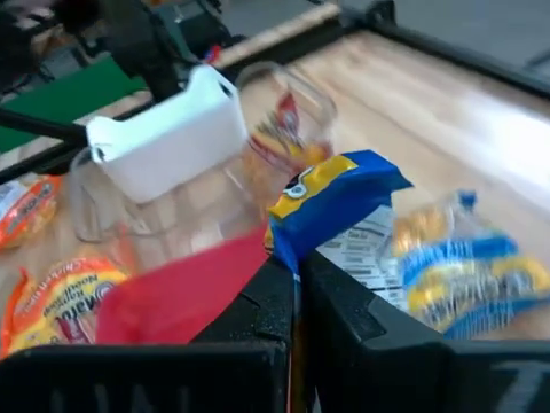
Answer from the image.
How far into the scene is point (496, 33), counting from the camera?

85.7 inches

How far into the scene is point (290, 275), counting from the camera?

3.4 inches

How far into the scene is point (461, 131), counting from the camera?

16.7 inches

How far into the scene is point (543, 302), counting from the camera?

10.3 inches

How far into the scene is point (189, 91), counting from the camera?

21.7 inches

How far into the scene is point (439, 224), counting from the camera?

12.2 inches

